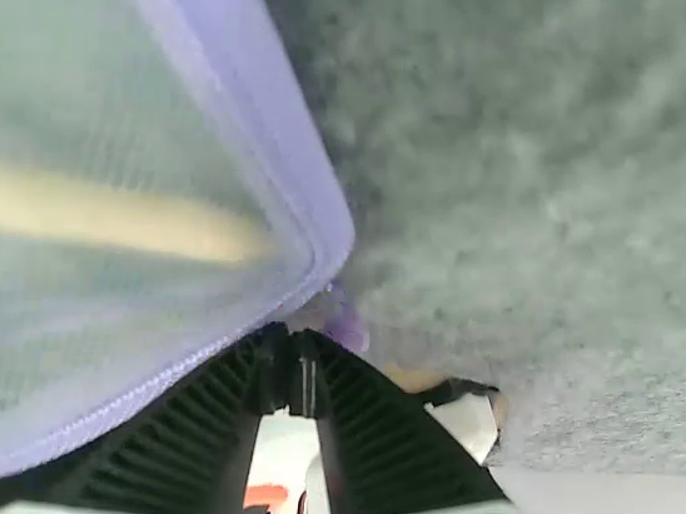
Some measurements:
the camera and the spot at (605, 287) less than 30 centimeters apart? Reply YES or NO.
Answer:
YES
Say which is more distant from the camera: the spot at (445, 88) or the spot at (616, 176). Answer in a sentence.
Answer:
Given the spot at (445, 88) and the spot at (616, 176), the farther one from the lens is the spot at (616, 176).
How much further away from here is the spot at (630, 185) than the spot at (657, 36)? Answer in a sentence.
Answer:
The distance from the camera to the spot at (630, 185) exceeds that to the spot at (657, 36) by 3.0 centimeters.
